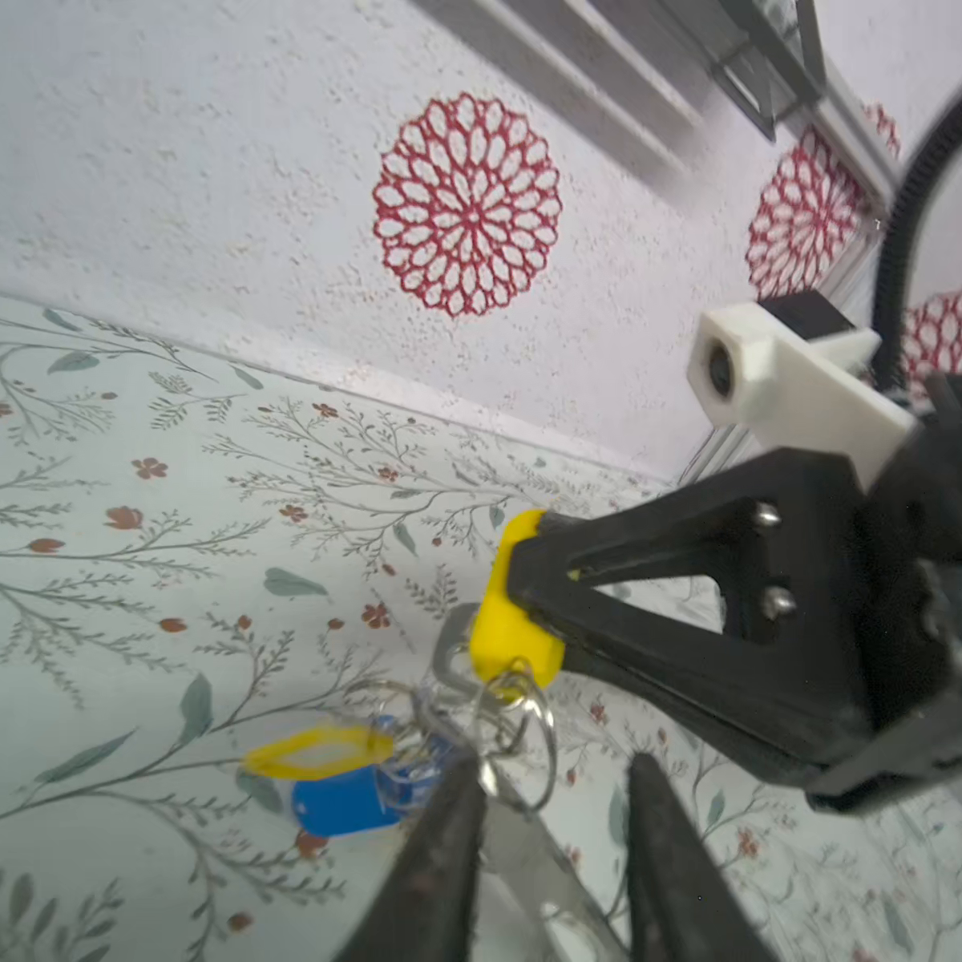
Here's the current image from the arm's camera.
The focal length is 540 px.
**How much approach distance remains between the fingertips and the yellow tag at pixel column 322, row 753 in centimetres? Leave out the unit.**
9.2

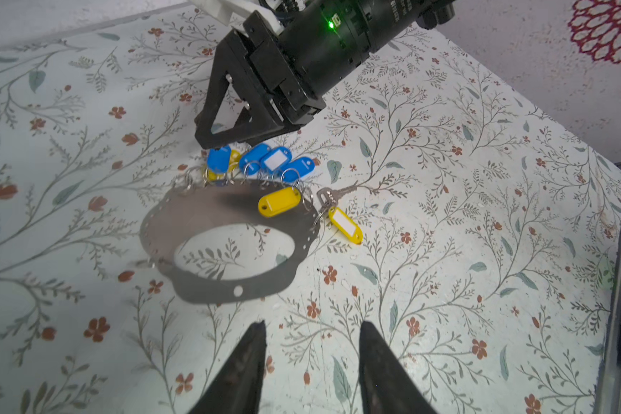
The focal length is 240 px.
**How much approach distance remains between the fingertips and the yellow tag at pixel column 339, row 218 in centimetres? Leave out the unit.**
16.4

